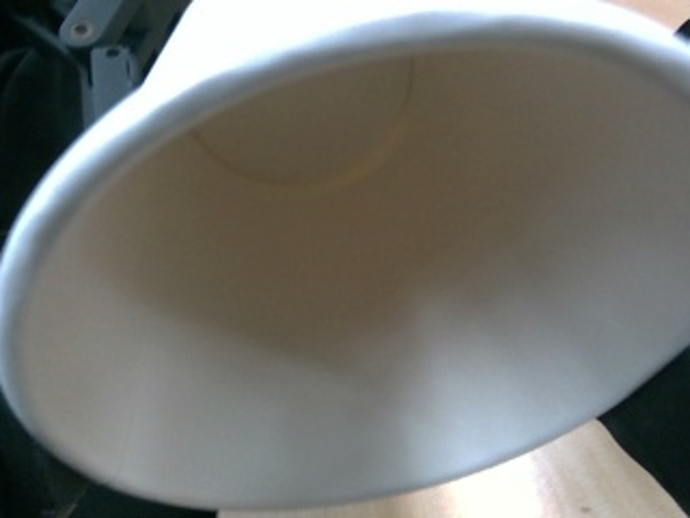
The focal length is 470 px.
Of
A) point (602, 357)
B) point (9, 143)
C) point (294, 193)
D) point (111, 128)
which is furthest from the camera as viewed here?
point (9, 143)

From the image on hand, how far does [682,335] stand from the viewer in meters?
0.07

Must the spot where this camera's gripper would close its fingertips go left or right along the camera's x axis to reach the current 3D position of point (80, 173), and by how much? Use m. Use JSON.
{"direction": "left", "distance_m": 0.026}

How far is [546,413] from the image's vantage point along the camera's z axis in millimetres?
83

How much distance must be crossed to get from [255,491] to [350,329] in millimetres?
35

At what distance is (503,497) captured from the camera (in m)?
0.19

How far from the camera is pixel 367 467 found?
0.09 metres

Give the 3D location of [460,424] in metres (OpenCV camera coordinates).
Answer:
(0.021, 0.030, 0.086)

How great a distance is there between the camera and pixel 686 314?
0.07 meters

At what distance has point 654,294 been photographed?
6.9 cm

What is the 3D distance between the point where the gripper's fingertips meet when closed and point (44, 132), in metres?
0.33

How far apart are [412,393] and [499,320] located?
0.02 m

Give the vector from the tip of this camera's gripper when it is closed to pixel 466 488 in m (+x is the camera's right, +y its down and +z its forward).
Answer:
(0.048, 0.087, 0.081)

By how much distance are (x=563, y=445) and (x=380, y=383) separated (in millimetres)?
147

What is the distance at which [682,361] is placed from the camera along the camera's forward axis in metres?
0.07

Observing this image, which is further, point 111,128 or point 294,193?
point 294,193

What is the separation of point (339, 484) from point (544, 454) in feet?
0.48

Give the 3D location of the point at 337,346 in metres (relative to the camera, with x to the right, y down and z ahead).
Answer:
(-0.002, 0.018, 0.095)

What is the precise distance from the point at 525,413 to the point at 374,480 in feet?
0.10

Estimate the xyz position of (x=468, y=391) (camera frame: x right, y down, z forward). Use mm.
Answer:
(23, 24, 87)

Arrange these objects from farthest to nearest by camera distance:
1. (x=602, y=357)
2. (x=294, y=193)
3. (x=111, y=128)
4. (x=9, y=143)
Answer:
(x=9, y=143)
(x=294, y=193)
(x=602, y=357)
(x=111, y=128)

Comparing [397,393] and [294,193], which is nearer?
[397,393]

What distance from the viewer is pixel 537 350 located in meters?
0.08

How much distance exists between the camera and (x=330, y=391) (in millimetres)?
90

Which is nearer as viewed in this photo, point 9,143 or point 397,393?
point 397,393

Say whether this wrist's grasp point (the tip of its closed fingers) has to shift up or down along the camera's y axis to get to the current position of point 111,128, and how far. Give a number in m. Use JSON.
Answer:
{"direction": "up", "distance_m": 0.018}
